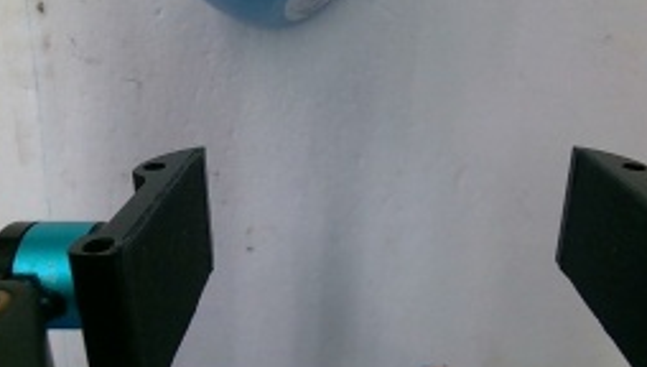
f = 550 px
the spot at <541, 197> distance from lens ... 21.0 cm
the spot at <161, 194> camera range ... 8.9 cm
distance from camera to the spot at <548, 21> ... 19.7 cm
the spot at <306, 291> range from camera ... 21.9 cm
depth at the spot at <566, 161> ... 20.7 cm
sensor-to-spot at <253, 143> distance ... 20.8 cm
